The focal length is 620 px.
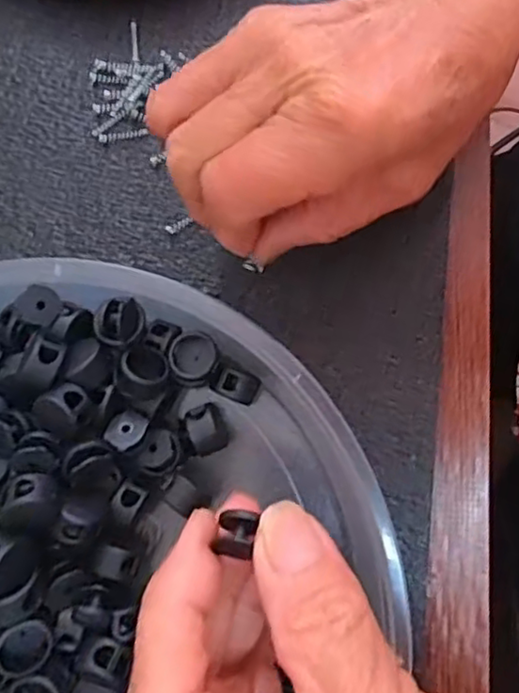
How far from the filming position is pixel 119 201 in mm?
256

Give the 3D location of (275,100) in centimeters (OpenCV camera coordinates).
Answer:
(0.4, -6.8, 16.4)

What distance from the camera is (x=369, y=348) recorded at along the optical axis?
24.3cm

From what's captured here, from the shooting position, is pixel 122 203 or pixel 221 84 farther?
pixel 122 203

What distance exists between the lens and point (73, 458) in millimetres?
221

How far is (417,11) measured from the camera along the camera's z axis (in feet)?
0.556

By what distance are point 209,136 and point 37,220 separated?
0.357ft

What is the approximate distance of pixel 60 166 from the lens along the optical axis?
259 millimetres

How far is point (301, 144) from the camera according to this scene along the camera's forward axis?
0.527 ft

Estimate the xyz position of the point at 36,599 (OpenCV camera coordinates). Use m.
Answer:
(-0.068, 0.076, 0.223)

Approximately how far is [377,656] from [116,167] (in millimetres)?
197

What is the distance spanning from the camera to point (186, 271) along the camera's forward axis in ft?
0.827

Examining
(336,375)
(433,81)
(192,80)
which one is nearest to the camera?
(433,81)

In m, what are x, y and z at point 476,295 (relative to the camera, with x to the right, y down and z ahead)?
(0.090, -0.022, 0.249)

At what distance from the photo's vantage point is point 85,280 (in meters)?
0.222

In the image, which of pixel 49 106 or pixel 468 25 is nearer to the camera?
pixel 468 25

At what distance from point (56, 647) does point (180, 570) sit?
9.3 centimetres

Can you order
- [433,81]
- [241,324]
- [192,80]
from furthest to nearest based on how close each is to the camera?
[241,324], [192,80], [433,81]

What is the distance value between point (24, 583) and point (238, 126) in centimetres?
15.8

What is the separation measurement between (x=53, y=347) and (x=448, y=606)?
0.558ft

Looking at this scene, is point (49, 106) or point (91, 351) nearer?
point (91, 351)

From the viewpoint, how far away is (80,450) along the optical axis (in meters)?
0.222

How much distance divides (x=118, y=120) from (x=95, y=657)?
0.632 feet
